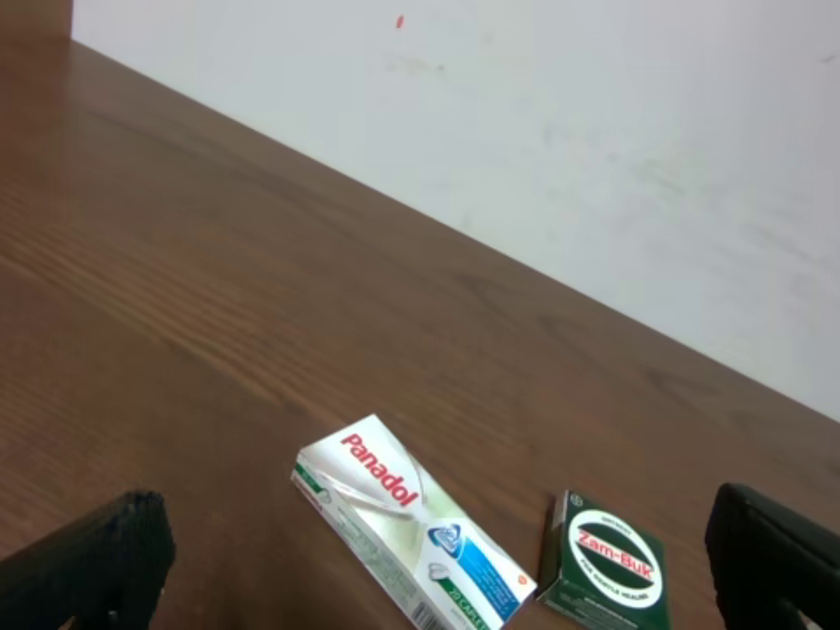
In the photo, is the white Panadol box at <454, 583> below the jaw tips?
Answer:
Yes.
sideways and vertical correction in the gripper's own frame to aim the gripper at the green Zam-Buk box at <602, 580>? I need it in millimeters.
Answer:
Move the gripper 90mm to the right and 172mm down.
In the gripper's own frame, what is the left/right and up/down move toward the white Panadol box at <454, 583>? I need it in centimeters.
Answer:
It's 1.3cm to the right and 14.0cm down.
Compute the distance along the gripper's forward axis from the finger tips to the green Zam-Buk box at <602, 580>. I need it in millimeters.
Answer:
The green Zam-Buk box at <602, 580> is 126mm ahead.
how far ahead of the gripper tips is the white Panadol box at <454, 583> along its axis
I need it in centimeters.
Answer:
9.9cm along the approach axis.
